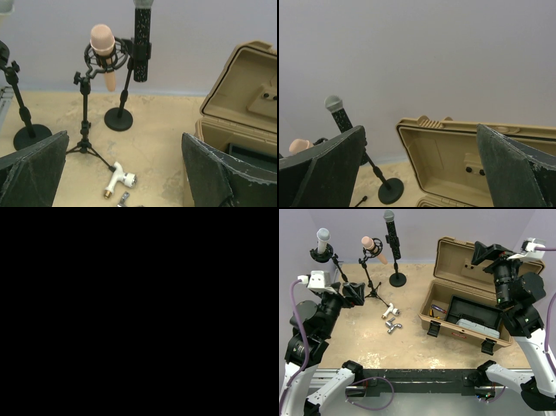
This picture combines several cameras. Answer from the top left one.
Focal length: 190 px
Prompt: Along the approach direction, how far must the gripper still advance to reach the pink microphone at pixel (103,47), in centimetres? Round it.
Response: Around 25 centimetres.

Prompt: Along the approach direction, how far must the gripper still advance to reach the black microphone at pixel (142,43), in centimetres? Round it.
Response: Around 34 centimetres.

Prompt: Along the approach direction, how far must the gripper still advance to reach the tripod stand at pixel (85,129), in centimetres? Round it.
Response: Around 19 centimetres.

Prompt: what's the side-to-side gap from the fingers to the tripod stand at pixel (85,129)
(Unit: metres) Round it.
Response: Left 0.12 metres.

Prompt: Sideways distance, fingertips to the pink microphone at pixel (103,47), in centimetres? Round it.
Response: Left 5 centimetres.

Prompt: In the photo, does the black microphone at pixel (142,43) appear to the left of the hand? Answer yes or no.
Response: No.

